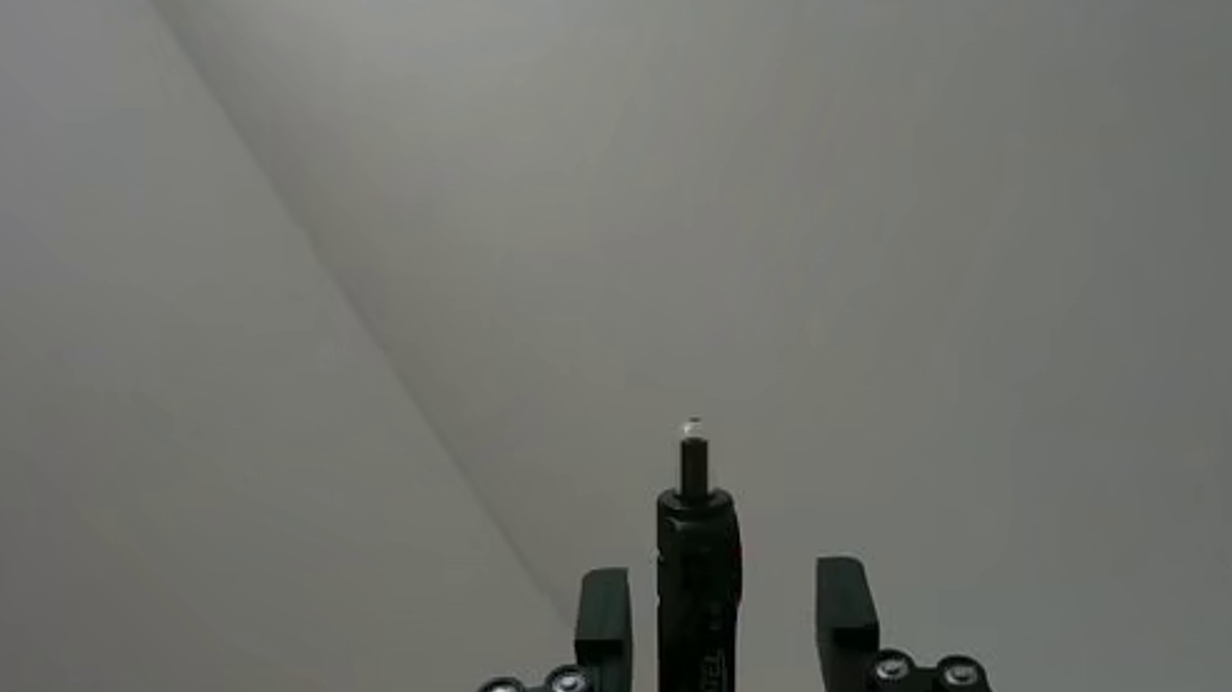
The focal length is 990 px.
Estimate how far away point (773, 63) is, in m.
0.41
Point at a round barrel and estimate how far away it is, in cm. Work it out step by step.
Pixel: (695, 608)
Opposite edges: (658, 615), (738, 615)
Span in the image = 738 - 658 = 80 px
True span: about 1.2 cm
Distance = focal length * true span / span in the image = 990 * 1.2 / 80 = 14.8 cm
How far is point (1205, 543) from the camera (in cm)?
39.6
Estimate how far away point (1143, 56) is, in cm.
32.3
